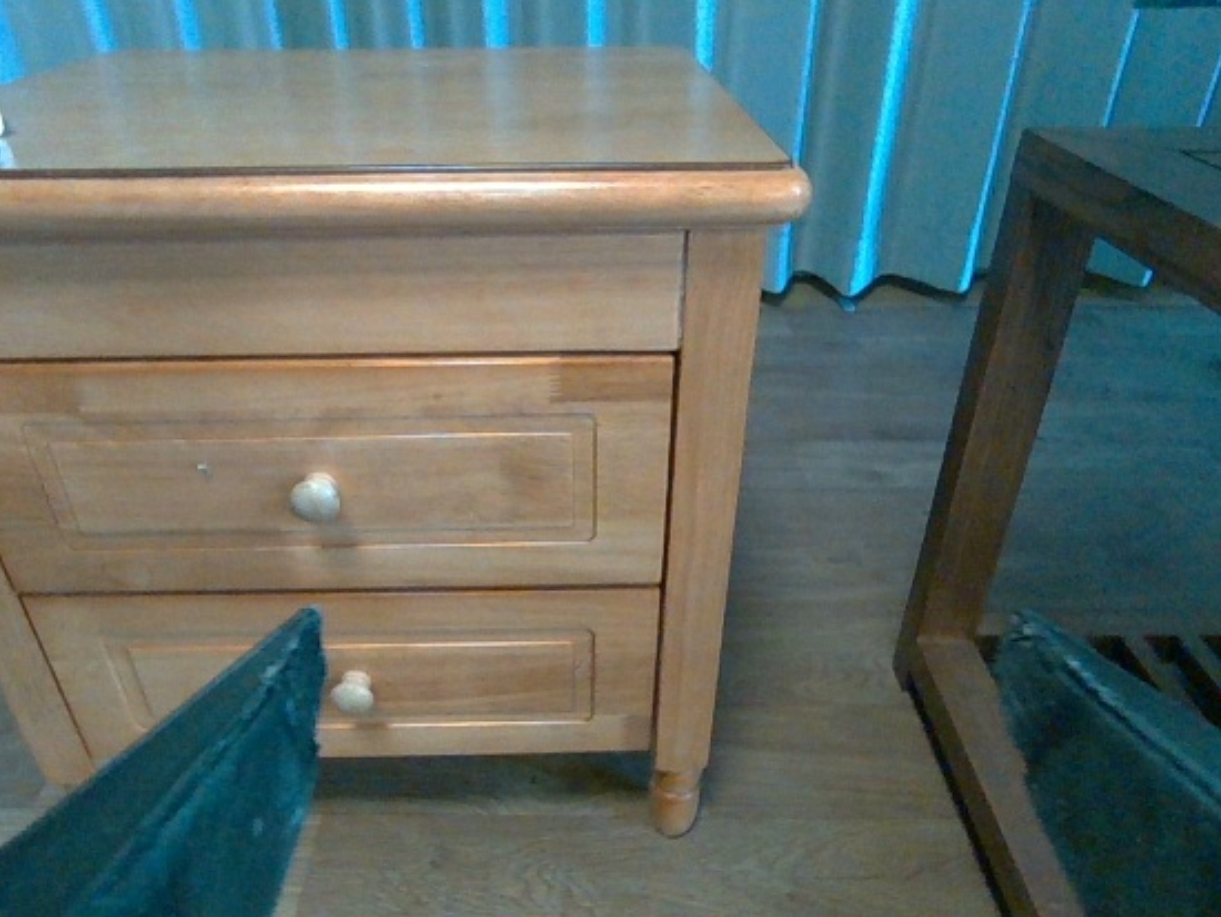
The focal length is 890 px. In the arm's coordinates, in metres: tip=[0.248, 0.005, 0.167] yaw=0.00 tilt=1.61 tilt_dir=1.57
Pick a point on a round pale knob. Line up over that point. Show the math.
Round pale knob: at (316, 494)
Where the gripper would land: below the picture
Gap right in the picture ≈ -0.146 m
Gap up in the picture ≈ 0.310 m
Picture right, in the arm's axes = (cos(yaw), sin(yaw)) = (cos(0.00), sin(0.00)) = (1.000, 0.000)
Picture up, in the arm's axes = (-sin(yaw), cos(yaw)) = (0.000, 1.000)
Move = gap right × picture right + gap up × picture up = -0.146 × (1.000, 0.000) + 0.310 × (0.000, 1.000) = (-0.146, 0.310) m
Goal = tip + move = (0.248, 0.005) + (-0.146, 0.310) = (0.102, 0.315) m
Distance to move = √((-0.146)² + 0.310²) = 0.343 m
Lined up already (within 0.02 m)? 0.343 ≥ 0.02, so no
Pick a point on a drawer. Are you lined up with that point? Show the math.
Drawer: at (473, 471)
Where the gripper would land: below the picture
Gap right in the picture ≈ -0.066 m
Gap up in the picture ≈ 0.328 m
Picture right, in the arm's axes = (cos(yaw), sin(yaw)) = (cos(0.00), sin(0.00)) = (1.000, 0.000)
Picture up, in the arm's axes = (-sin(yaw), cos(yaw)) = (0.000, 1.000)
Move = gap right × picture right + gap up × picture up = -0.066 × (1.000, 0.000) + 0.328 × (0.000, 1.000) = (-0.066, 0.328) m
Goal = tip + move = (0.248, 0.005) + (-0.066, 0.328) = (0.182, 0.333) m
Distance to move = √((-0.066)² + 0.328²) = 0.335 m
Lined up (within 0.02 m)? 0.335 ≥ 0.02, so no
